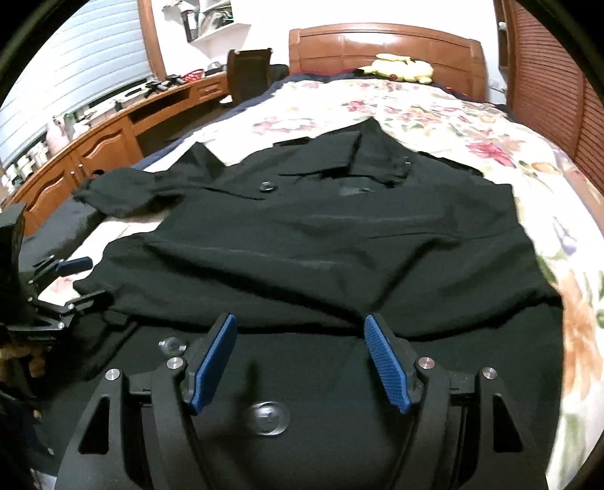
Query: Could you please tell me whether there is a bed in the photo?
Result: Yes, there is a bed in the photo.
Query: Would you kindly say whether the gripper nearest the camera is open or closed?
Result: It is open.
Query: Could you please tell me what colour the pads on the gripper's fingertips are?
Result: The pads on the gripper's fingertips are blue.
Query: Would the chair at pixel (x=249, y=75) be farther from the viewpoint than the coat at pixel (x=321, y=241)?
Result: Yes
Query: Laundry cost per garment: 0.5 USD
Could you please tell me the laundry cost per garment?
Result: 0.5 USD
